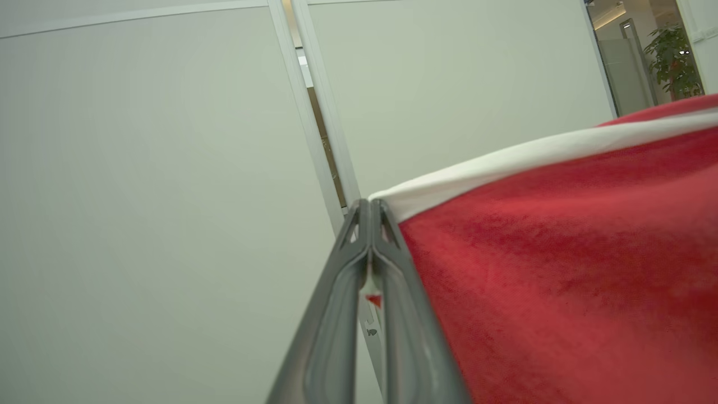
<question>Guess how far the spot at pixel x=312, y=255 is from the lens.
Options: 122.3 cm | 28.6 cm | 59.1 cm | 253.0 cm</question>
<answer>59.1 cm</answer>
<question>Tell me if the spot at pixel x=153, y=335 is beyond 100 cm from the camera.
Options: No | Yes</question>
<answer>No</answer>
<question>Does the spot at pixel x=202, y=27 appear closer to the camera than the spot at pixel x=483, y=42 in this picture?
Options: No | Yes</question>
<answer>Yes</answer>
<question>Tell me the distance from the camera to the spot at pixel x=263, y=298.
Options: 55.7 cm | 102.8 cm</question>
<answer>55.7 cm</answer>
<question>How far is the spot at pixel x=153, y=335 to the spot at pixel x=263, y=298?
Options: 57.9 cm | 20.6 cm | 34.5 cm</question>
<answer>20.6 cm</answer>
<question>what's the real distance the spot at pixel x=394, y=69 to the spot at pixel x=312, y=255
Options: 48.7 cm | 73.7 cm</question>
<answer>48.7 cm</answer>
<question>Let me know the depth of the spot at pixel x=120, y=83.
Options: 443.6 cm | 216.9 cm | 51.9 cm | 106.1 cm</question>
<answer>51.9 cm</answer>
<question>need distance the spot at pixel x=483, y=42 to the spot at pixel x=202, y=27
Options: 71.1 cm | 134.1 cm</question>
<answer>71.1 cm</answer>
